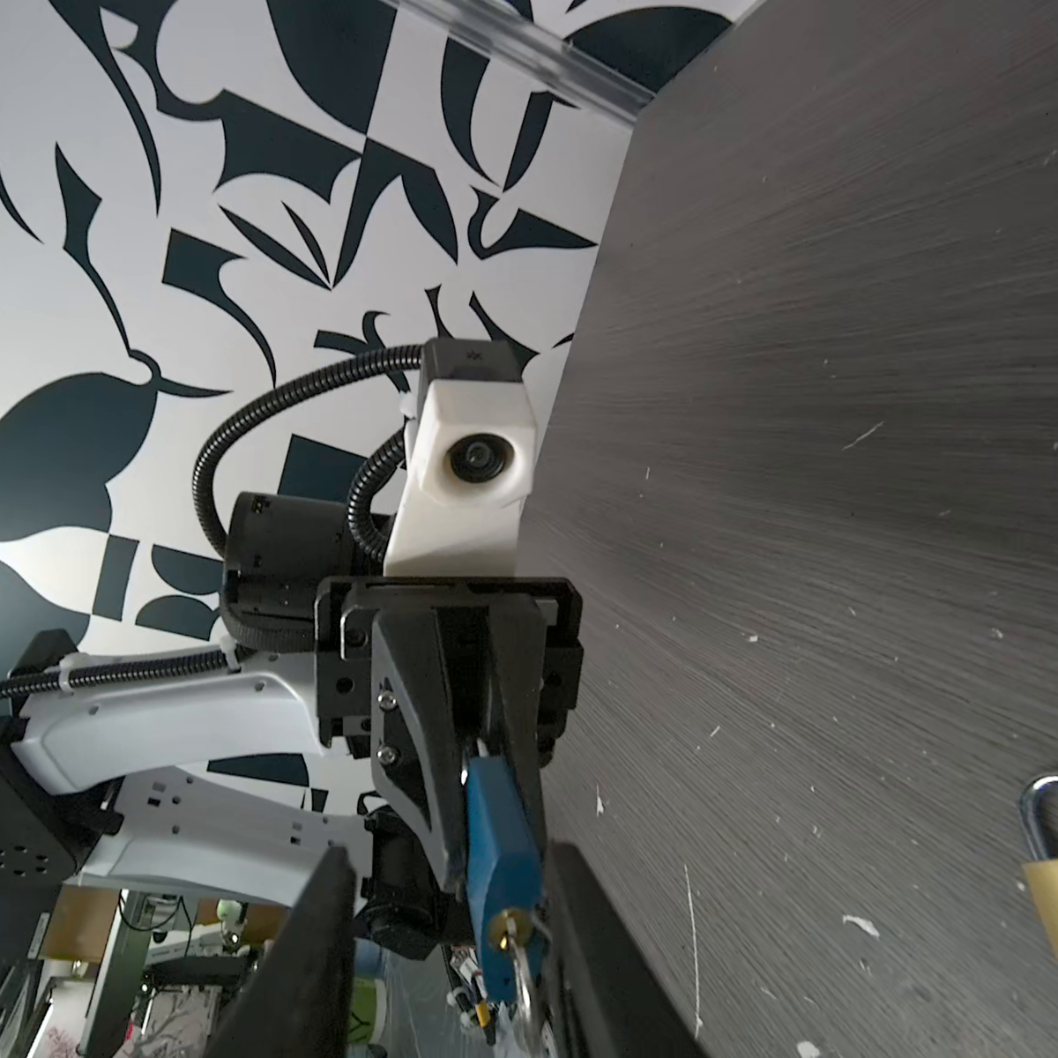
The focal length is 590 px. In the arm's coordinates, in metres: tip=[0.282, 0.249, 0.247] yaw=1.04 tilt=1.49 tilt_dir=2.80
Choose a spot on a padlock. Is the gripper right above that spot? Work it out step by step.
Padlock: pixel (499, 852)
Going straight down, the gripper lands: right of the image
Offset right in the image ≈ -0.021 m
Offset up in the image ≈ 0.016 m
Image right, in the arm's axes = (cos(yaw), sin(yaw)) = (cos(1.04), sin(1.04)) = (0.506, 0.862)
Image up, in the arm's axes = (-sin(yaw), cos(yaw)) = (-0.862, 0.506)
Move = offset right × image right + offset up × image up = -0.021 × (0.506, 0.862) + 0.016 × (-0.862, 0.506) = (-0.024, -0.010) m
Goal = tip + move = (0.282, 0.249) + (-0.024, -0.010) = (0.258, 0.239) m
Length of the move = √((-0.024)² + (-0.010)²) = 0.026 m
Lined up (within 0.02 m)? 0.026 ≥ 0.02, so no
